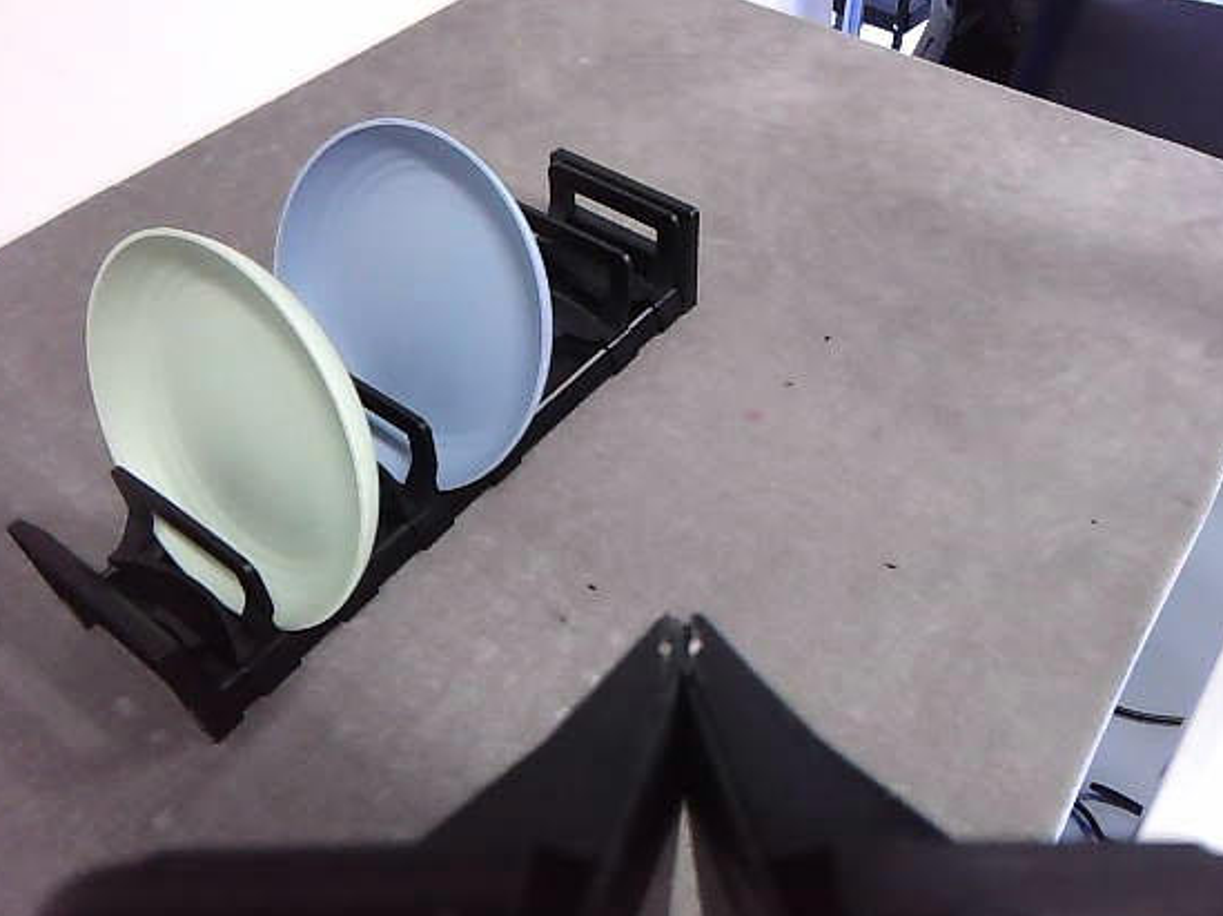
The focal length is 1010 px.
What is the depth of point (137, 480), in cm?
49.6
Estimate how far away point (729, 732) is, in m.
0.098
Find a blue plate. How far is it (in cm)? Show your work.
Pixel: (422, 299)
Edge pixels: (323, 144), (531, 411)
Size in the image = √((531 - 323)² + (411 - 144)²) = 338 px
True size ≈ 18.4 cm
Depth = focal length · true size / size in the image = 1010 · 18.4 / 338 = 55.0 cm
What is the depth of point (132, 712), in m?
0.496
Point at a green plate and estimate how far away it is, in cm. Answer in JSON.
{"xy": [230, 422], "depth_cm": 51.2}
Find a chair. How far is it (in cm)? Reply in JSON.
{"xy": [1132, 43], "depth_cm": 154.7}
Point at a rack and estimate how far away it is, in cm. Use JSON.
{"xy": [199, 631], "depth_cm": 49.7}
